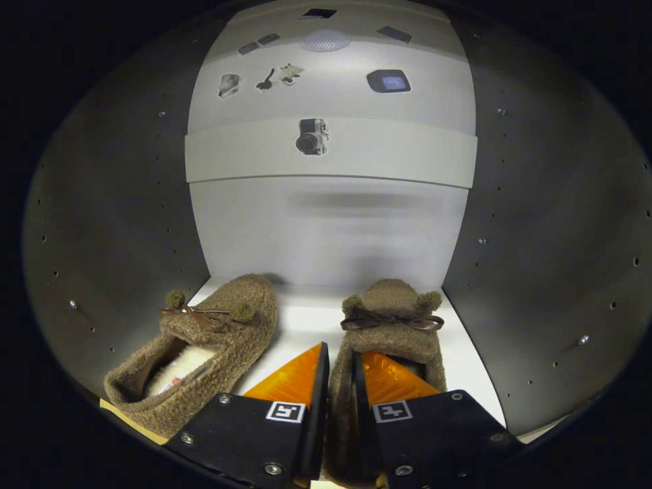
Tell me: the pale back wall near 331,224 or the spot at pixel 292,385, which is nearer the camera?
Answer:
spot at pixel 292,385
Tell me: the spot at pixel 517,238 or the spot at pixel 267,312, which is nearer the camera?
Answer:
spot at pixel 517,238
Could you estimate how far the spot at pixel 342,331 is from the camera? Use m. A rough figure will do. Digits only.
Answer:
0.22
